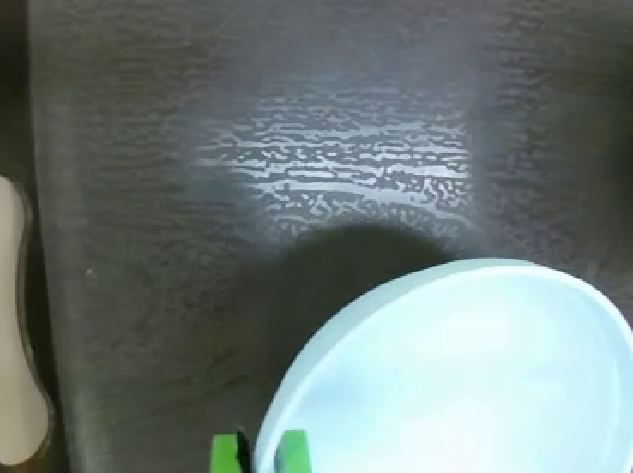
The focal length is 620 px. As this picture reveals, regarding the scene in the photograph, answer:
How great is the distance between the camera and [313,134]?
0.591 ft

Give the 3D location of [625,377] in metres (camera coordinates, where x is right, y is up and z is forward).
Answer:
(0.096, -0.042, 0.173)

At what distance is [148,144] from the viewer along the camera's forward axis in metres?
0.163

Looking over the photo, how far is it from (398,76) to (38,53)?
0.106 meters

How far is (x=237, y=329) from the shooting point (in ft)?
0.600

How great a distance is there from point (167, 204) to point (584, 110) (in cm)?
15.4

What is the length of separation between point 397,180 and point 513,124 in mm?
49

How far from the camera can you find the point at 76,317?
16.4 cm

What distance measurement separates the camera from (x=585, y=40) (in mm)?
211

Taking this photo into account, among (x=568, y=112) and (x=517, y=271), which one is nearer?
(x=517, y=271)

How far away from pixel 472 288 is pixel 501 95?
76 mm

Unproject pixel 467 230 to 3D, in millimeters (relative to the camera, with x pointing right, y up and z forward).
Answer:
(51, 2, 205)

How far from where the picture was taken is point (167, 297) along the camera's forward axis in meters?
0.173

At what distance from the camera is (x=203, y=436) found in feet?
0.608

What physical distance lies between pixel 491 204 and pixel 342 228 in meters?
0.055

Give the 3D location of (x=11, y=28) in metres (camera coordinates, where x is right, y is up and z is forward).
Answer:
(-0.079, 0.057, 0.145)

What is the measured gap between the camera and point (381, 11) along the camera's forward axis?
181mm

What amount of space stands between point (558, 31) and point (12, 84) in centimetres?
18.1

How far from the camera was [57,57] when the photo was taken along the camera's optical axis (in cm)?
15.1
